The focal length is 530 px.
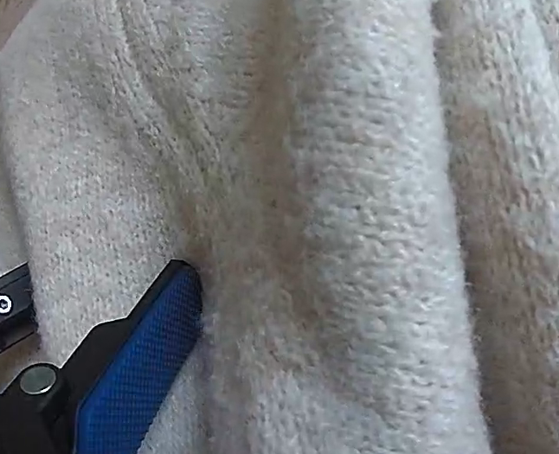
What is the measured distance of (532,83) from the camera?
7.7 cm

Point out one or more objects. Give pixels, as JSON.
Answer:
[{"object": "bunched folds", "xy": [379, 143]}]

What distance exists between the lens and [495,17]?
0.079 metres

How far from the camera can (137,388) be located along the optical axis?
96 mm

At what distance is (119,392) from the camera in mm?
90

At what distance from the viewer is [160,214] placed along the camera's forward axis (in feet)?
0.428

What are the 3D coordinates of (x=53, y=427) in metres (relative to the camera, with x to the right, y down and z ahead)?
(-0.036, 0.032, 0.074)

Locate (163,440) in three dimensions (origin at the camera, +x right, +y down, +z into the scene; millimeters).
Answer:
(-27, 47, 110)

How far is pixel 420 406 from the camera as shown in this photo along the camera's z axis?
7.4 cm

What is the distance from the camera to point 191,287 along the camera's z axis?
118 millimetres

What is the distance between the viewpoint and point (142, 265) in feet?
0.430
